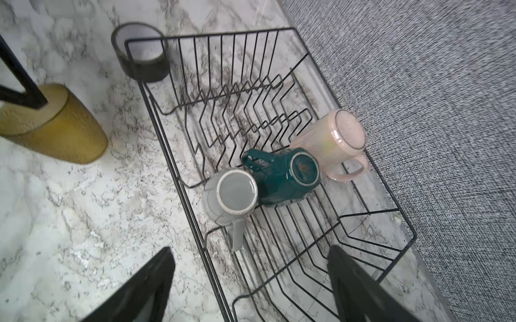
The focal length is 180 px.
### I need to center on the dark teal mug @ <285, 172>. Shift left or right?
Right

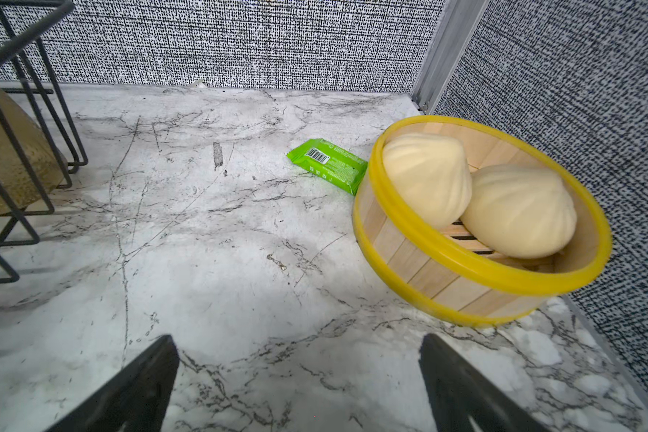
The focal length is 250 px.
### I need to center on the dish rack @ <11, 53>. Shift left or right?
Left

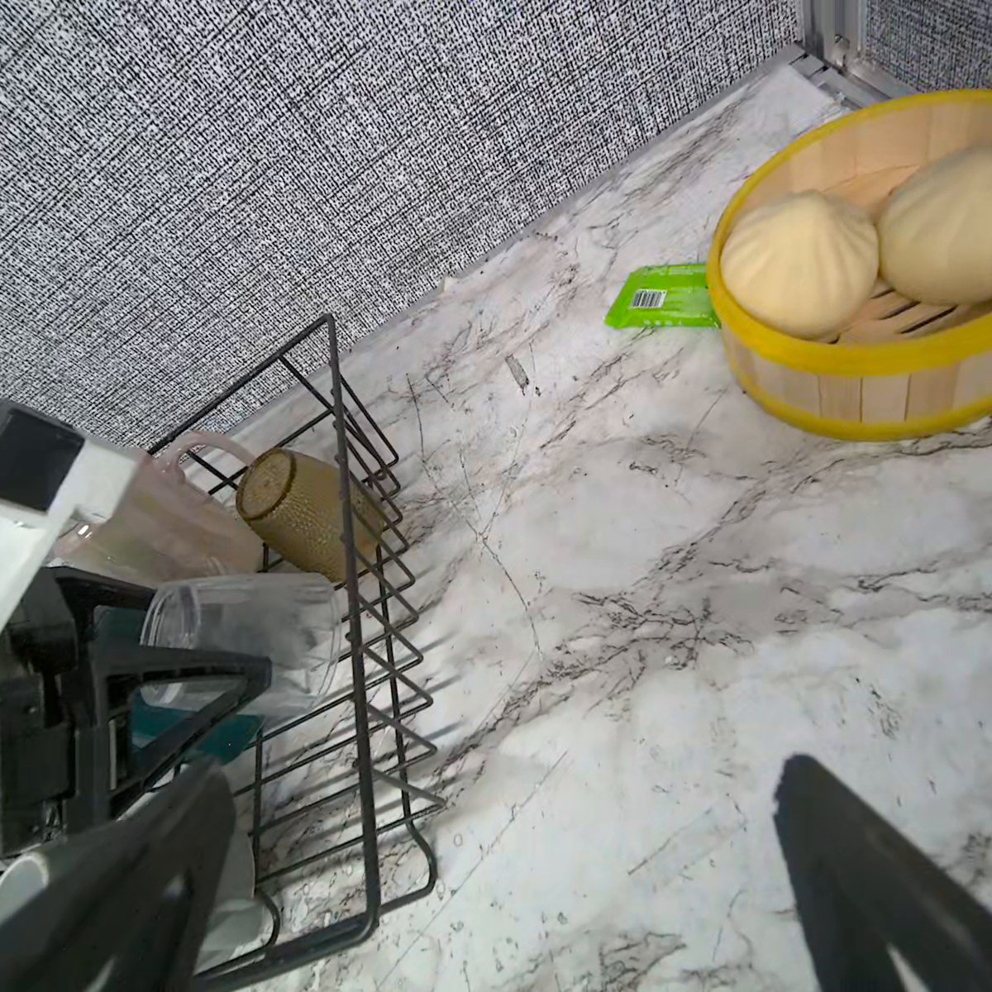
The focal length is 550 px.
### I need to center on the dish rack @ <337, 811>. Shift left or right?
Left

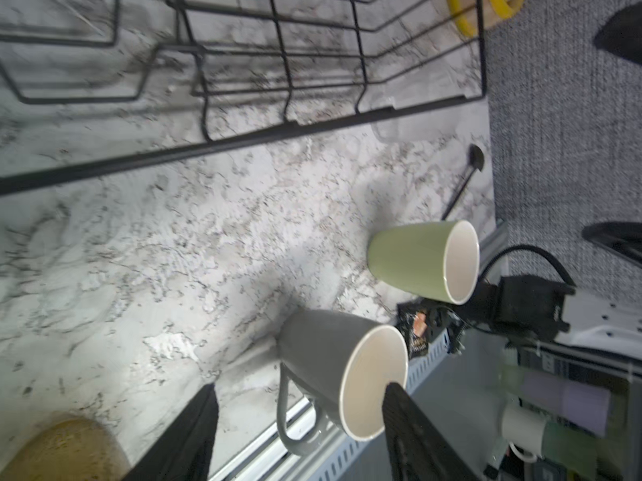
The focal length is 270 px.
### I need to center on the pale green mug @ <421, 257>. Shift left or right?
Right

